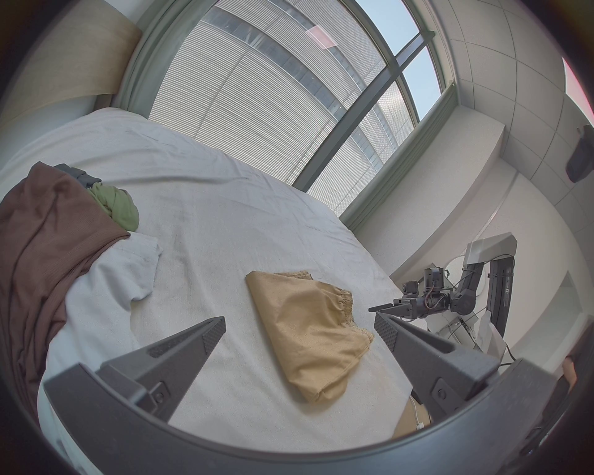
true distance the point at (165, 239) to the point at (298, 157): 131.9cm.
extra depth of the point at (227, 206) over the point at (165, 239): 21.9cm.
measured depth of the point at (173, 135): 62.6cm.
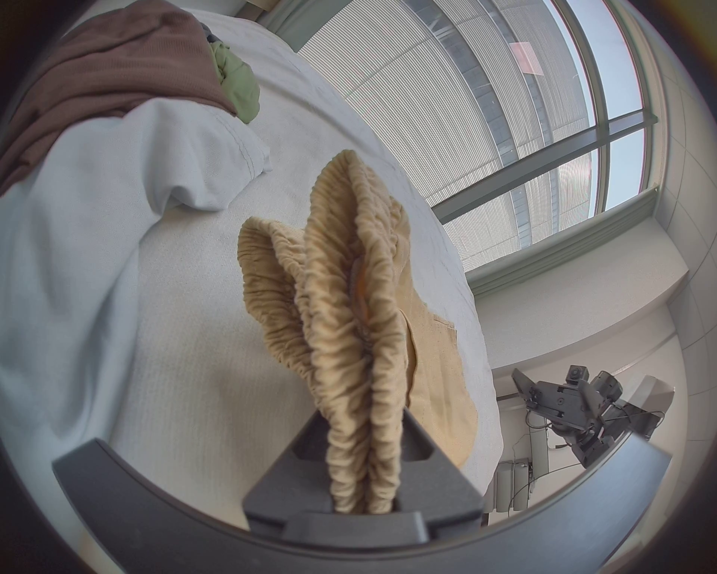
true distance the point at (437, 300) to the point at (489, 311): 174.2cm.
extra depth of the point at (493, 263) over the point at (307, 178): 134.0cm.
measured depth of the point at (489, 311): 173.4cm.
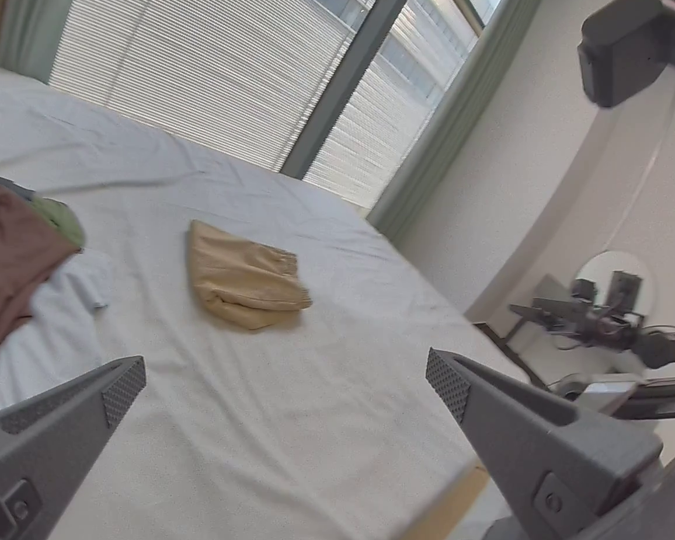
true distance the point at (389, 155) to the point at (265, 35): 115.0cm.
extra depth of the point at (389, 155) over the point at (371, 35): 65.5cm.
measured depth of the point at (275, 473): 35.2cm.
